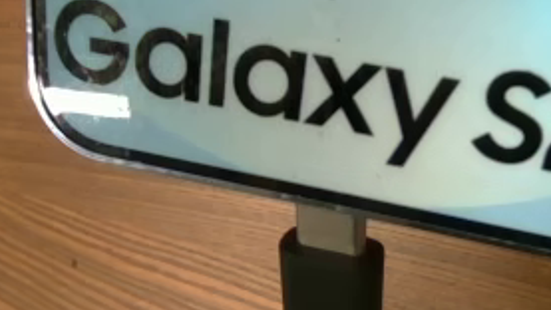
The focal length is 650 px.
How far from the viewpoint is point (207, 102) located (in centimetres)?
6.4

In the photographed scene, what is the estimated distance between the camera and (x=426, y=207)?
0.196 ft

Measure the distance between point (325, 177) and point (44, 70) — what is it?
0.03 metres

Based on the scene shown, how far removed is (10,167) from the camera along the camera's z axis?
0.48 metres

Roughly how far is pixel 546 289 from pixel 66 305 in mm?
307

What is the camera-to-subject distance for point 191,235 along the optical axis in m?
0.39

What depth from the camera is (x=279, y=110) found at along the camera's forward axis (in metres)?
0.06

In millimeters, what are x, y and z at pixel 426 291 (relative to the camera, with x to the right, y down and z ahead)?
(76, 68, 313)

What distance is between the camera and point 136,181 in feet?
1.39

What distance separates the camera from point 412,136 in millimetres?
58

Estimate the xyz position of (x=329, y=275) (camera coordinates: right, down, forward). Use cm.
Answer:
(0.7, 1.5, 7.9)

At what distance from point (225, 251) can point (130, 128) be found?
1.041 ft

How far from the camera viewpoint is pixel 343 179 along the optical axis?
6.2cm

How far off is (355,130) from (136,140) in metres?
0.02

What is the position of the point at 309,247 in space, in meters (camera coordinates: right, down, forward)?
(0.004, 0.011, 0.079)

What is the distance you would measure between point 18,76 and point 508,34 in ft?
1.60

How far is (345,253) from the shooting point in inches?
3.05

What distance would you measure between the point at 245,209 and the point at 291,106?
31.7 cm
